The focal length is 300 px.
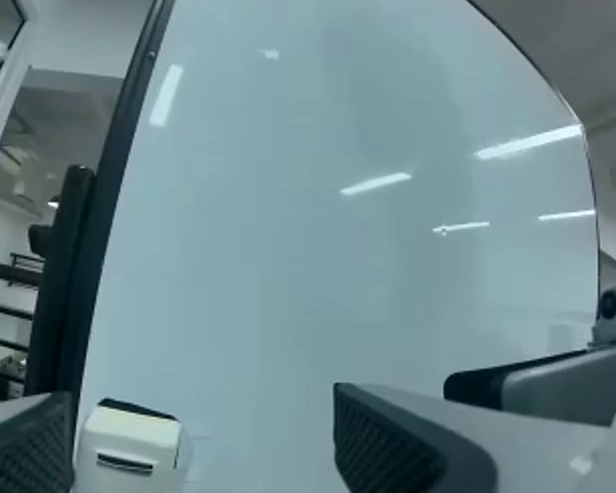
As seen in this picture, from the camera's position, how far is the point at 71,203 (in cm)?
16.2

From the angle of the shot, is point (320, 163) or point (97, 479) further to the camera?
point (320, 163)

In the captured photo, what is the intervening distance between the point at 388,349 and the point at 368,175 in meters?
0.17

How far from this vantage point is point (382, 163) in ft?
1.07

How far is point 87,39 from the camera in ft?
3.86

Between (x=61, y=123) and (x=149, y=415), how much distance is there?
3808 millimetres

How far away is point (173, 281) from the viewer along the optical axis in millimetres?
207

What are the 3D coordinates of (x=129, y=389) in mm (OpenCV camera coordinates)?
(-123, 108, 181)

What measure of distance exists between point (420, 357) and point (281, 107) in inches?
11.58

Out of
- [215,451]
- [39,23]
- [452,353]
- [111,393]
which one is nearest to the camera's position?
[111,393]

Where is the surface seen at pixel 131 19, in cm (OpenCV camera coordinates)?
(-89.3, -134.1, 128.4)

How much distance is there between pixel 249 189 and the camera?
0.24 metres

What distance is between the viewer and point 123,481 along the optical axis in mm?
118

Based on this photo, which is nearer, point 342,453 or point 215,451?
point 342,453

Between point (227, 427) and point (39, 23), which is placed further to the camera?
point (39, 23)

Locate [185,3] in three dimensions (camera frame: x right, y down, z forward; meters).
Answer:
(-0.099, -0.240, 0.231)

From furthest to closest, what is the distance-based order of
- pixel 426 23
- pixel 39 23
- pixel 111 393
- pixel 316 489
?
pixel 39 23 → pixel 426 23 → pixel 316 489 → pixel 111 393

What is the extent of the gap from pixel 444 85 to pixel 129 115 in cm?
41.2

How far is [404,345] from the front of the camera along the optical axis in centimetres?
32.3

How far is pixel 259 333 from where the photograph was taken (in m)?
0.24

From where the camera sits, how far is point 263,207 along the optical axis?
250 mm

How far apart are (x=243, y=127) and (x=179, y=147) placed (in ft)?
0.20

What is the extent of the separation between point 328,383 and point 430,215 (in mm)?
214
